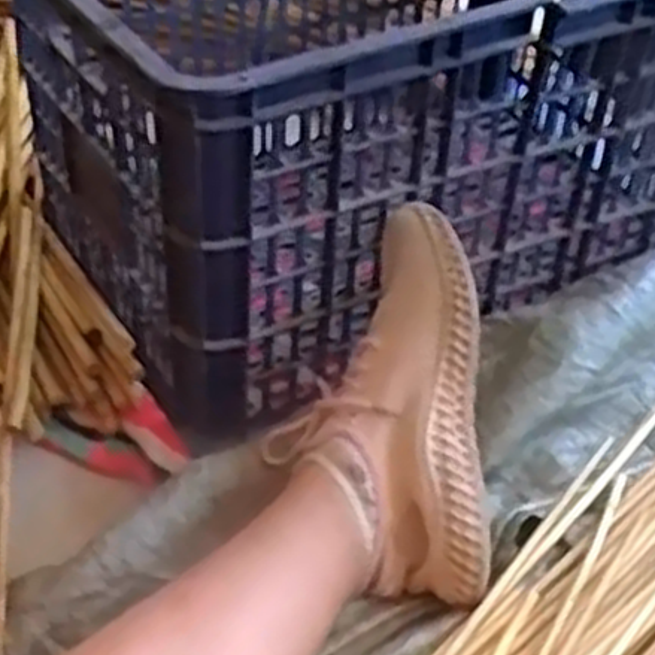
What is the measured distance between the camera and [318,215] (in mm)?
693

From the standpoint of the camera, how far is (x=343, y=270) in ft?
2.409

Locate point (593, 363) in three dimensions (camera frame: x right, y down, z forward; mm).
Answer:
(176, 24, 784)

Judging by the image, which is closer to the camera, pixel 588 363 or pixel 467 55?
pixel 467 55

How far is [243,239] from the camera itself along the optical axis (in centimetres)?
66.5

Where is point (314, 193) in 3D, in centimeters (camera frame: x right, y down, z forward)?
(-0.9, -8.0, 67.9)

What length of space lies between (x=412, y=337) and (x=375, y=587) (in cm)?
14.9

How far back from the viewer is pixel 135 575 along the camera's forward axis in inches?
26.06

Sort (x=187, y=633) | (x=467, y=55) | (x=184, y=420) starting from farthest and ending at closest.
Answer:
(x=184, y=420)
(x=467, y=55)
(x=187, y=633)

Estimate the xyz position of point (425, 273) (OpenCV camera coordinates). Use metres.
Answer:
(0.057, -0.032, 0.684)

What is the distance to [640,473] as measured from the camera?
29.75 inches

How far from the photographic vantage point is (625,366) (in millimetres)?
806

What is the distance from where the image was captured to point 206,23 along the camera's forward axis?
3.121 ft

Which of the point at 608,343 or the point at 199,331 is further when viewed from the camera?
the point at 608,343

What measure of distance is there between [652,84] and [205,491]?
398mm

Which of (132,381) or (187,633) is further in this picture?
(132,381)

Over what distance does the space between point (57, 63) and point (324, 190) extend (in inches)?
8.91

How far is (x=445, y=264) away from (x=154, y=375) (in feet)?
0.768

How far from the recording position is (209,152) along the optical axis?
0.621 m

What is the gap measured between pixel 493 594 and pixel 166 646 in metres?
0.207

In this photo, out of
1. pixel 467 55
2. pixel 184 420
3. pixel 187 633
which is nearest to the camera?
pixel 187 633

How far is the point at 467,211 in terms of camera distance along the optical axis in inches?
30.19

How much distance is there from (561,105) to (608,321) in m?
0.154
